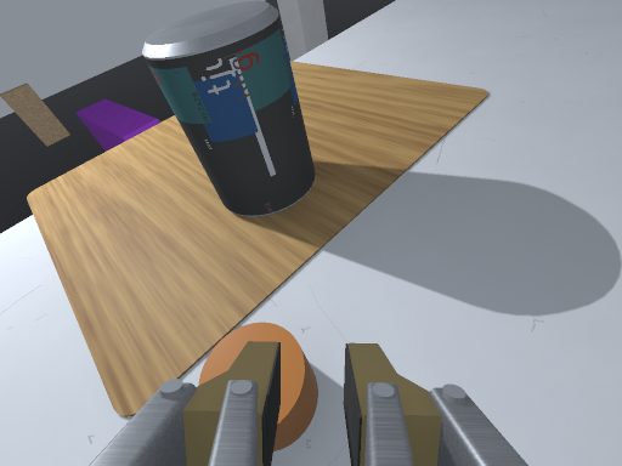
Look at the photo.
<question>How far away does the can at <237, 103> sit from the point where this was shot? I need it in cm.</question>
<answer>approx. 15.5 cm</answer>
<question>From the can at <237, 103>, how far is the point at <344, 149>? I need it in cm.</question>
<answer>approx. 11.6 cm</answer>
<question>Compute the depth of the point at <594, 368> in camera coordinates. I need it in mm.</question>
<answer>approx. 119 mm</answer>
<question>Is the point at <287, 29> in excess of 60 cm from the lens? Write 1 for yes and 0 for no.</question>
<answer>1</answer>
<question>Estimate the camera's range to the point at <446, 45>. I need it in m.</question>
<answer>approx. 0.363 m</answer>
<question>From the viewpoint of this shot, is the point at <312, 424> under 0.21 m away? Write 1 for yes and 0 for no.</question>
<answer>1</answer>
